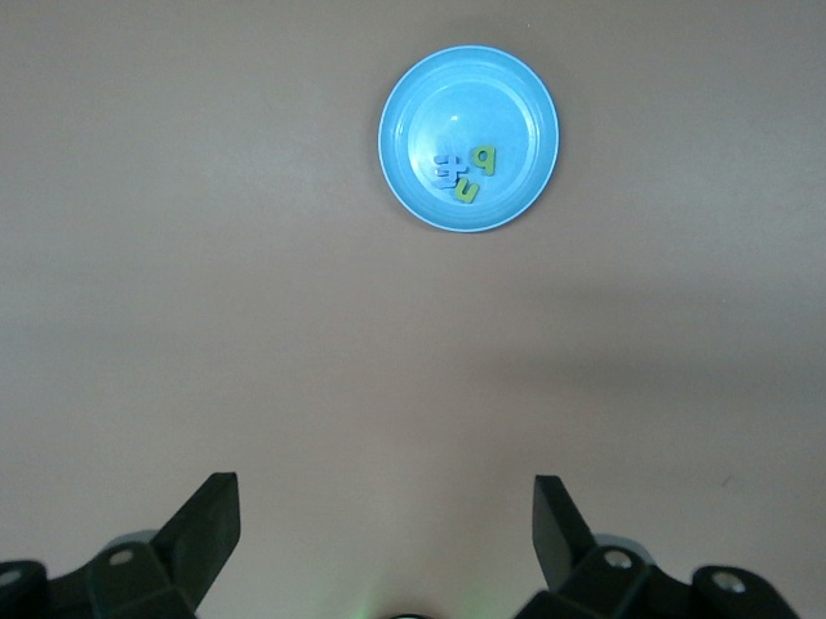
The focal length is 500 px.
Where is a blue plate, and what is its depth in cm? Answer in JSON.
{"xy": [469, 128], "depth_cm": 56.8}
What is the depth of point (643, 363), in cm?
60.9
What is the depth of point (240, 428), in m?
0.665
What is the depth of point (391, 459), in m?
0.657
